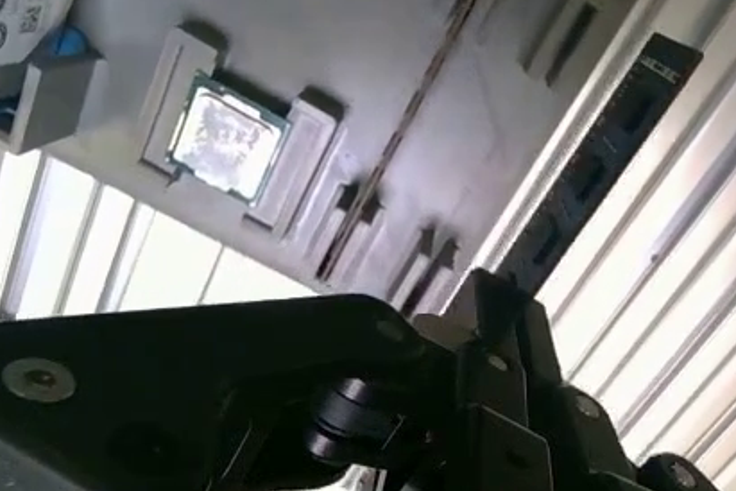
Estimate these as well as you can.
1. Edge to edge, how wide is the square silver processor chip at (230, 140)?
a. 17 millimeters b. 36 millimeters c. 161 millimeters d. 76 millimeters
b
